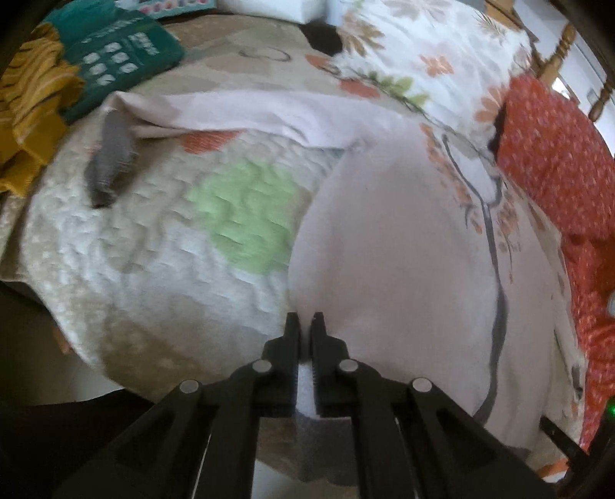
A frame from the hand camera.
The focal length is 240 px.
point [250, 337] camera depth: 13.7 centimetres.
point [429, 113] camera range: 38.6 centimetres.
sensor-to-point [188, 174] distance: 16.9 centimetres.
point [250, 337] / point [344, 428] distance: 8.1 centimetres.
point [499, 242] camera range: 25.0 centimetres.
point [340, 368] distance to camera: 7.3 centimetres.
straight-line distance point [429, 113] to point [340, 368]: 53.1 centimetres.
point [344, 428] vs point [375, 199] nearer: Point [344, 428].
